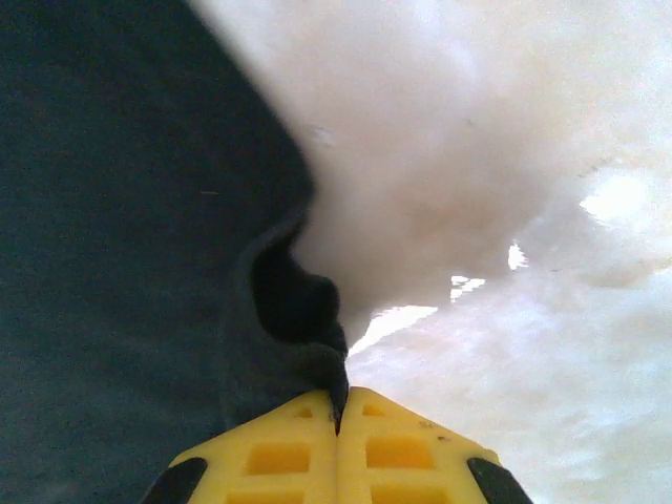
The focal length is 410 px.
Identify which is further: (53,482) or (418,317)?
(53,482)

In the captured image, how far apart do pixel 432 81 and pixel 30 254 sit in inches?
4.78

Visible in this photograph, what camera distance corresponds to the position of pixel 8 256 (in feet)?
0.400

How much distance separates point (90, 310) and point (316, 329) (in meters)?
0.071

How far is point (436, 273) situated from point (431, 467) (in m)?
0.053

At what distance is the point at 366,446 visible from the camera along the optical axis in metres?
0.069

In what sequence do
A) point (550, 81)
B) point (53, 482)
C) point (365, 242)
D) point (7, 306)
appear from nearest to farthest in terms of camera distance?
point (550, 81), point (365, 242), point (7, 306), point (53, 482)

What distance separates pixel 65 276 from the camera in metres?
0.123

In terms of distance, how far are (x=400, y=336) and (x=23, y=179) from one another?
0.112 m

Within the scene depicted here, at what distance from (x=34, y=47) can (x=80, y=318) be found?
0.250ft

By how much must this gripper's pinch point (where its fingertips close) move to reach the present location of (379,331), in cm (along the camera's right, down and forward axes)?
(1.2, -1.4, 2.4)

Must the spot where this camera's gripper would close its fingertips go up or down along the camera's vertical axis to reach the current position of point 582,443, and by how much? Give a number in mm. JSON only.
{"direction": "down", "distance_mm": 20}

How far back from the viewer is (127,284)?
0.396ft

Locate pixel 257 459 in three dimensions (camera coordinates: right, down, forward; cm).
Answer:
(-1.3, 3.4, 7.0)

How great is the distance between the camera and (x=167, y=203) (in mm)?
108

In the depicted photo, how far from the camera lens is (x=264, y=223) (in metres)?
0.107

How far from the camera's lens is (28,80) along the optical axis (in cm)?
9.9

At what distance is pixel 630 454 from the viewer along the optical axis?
0.118 metres

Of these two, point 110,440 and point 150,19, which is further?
point 110,440

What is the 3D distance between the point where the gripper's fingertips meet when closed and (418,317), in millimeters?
35

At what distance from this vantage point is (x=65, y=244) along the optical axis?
0.118m

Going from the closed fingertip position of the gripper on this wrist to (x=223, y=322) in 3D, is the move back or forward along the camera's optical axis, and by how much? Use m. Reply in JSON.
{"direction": "forward", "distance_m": 0.027}

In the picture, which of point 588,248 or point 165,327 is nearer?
point 588,248

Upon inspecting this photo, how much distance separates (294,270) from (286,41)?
0.183 ft

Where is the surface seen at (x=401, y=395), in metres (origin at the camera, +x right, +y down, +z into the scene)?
(0.020, 0.042, 0.125)

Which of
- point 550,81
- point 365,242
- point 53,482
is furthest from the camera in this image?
point 53,482

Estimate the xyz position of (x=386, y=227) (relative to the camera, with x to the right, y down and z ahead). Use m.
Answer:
(0.013, -0.007, 0.104)
